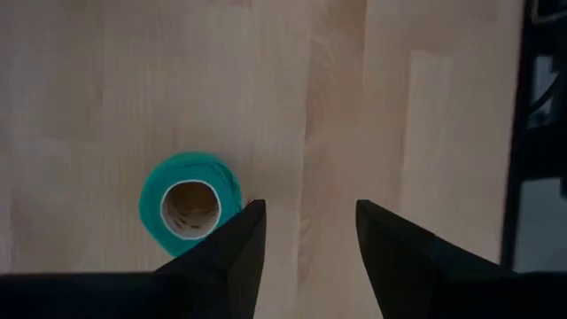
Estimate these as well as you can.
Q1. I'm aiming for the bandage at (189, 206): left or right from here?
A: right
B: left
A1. B

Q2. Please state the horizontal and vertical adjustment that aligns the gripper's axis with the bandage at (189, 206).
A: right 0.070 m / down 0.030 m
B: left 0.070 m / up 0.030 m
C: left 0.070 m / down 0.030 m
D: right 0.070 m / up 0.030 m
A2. C

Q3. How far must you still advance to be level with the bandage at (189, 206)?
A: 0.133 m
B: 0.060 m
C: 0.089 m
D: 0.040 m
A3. B

